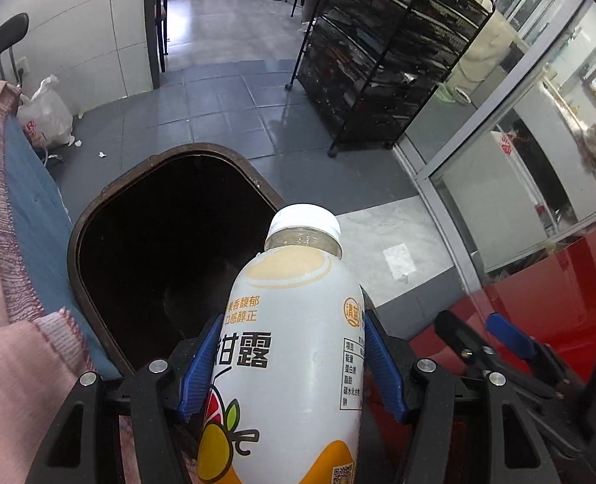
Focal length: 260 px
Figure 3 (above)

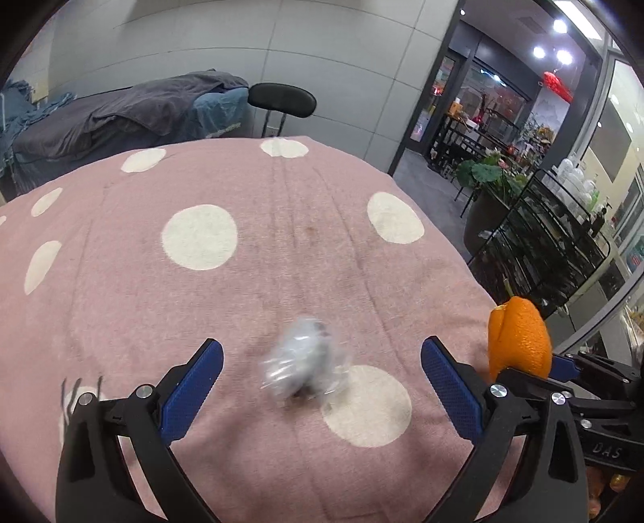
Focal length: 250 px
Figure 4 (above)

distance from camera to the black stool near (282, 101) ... 0.846 metres
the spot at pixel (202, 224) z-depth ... 0.198 metres
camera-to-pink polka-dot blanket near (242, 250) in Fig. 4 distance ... 0.201 metres
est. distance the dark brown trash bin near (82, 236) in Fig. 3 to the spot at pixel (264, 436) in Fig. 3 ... 0.243 metres
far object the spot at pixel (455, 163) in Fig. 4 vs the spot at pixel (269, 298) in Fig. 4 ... the spot at pixel (455, 163) in Fig. 4
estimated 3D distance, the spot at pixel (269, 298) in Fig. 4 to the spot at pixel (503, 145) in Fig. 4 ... 4.726 metres
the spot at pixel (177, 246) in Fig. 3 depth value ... 0.379 metres
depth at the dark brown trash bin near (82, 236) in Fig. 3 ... 0.186 metres
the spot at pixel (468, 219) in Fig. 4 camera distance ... 1.950 metres
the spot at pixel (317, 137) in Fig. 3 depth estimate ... 1.023 metres
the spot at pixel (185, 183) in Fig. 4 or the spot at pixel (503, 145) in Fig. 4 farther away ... the spot at pixel (503, 145) in Fig. 4
